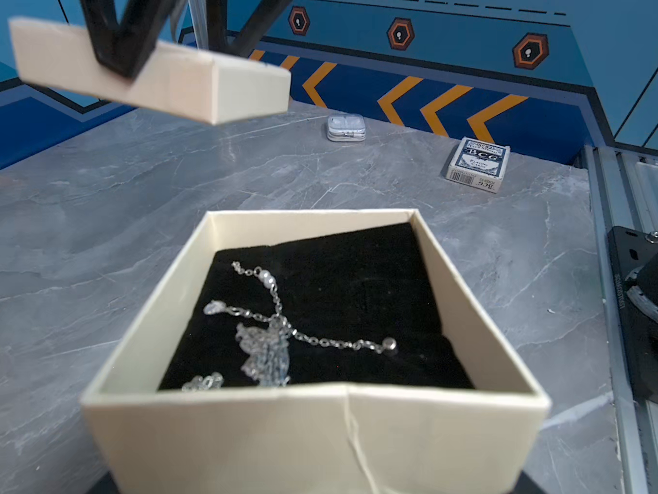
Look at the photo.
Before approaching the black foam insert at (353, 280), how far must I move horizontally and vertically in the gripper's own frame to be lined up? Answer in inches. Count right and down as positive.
[0.5, -1.1]

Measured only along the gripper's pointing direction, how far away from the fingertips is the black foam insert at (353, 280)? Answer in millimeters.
37

